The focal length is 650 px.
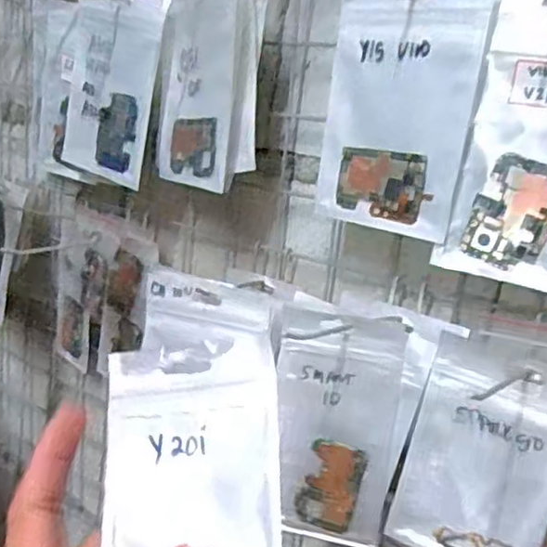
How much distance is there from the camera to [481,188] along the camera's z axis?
40.3 cm

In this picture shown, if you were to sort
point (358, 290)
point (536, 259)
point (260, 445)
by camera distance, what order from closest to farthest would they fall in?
point (260, 445)
point (536, 259)
point (358, 290)

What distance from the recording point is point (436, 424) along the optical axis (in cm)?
42.6

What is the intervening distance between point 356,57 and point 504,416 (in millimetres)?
248

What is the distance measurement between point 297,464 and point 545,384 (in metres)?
0.18

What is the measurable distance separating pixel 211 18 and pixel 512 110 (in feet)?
0.75

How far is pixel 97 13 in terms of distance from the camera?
1.841ft

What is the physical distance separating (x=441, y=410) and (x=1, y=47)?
0.65m

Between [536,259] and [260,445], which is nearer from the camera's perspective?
[260,445]

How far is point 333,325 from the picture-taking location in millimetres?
432

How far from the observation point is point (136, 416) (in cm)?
28.9

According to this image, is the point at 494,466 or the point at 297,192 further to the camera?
the point at 297,192

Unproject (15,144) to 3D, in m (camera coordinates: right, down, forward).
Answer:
(-0.310, -0.154, 0.789)

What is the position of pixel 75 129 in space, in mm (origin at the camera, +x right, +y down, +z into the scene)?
(-181, -131, 603)

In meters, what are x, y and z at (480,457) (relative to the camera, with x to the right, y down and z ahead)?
(0.132, 0.118, 0.415)

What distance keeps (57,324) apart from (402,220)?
1.536ft

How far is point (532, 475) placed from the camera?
0.40 metres

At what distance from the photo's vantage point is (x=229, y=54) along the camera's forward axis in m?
0.48

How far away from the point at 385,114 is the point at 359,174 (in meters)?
0.04

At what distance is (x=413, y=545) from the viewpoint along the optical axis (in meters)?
0.44

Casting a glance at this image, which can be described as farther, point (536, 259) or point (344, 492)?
point (344, 492)

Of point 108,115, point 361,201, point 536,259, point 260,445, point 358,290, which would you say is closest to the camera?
point 260,445

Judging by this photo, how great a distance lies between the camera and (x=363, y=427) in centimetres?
44.7
